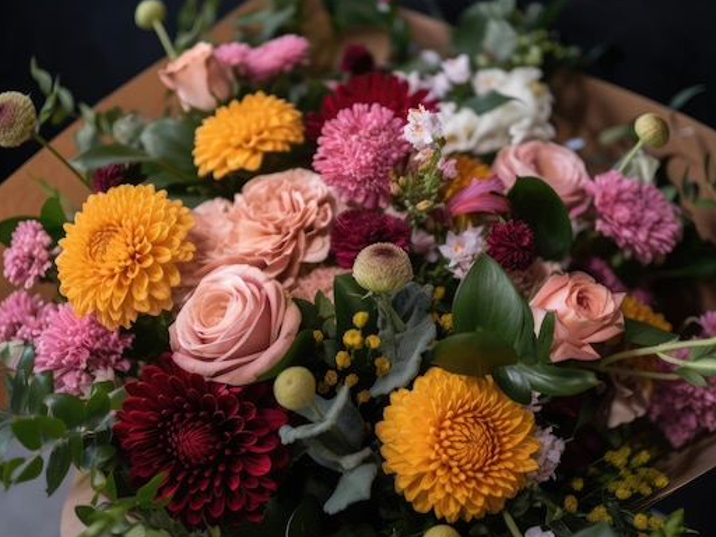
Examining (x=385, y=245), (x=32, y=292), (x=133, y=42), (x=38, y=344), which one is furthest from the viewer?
(x=133, y=42)

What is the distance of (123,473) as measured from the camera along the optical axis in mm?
552

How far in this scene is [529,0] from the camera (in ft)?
3.06

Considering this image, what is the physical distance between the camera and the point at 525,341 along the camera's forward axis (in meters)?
0.52

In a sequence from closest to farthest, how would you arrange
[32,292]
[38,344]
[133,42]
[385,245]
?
1. [385,245]
2. [38,344]
3. [32,292]
4. [133,42]

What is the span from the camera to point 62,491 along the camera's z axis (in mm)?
1011

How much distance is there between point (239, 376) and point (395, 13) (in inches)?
19.4

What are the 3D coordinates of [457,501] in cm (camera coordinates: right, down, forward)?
(6, 14, 52)

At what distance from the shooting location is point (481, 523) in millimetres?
559

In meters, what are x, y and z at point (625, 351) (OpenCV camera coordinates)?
(0.18, 0.06, 0.60)

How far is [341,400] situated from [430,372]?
3.2 inches

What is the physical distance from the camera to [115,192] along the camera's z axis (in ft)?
1.90

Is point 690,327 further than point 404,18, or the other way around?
point 404,18

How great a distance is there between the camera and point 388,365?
546 mm

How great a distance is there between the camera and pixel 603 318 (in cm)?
56

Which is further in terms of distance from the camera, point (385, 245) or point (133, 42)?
point (133, 42)

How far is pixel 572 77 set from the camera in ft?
2.86

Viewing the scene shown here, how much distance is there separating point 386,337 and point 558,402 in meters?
0.14

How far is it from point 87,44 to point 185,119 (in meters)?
0.58

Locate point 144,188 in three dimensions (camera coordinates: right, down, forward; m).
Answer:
(-0.14, -0.05, 0.58)

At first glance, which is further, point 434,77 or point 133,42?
point 133,42

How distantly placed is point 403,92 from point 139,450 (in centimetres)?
34

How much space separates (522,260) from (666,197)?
24cm
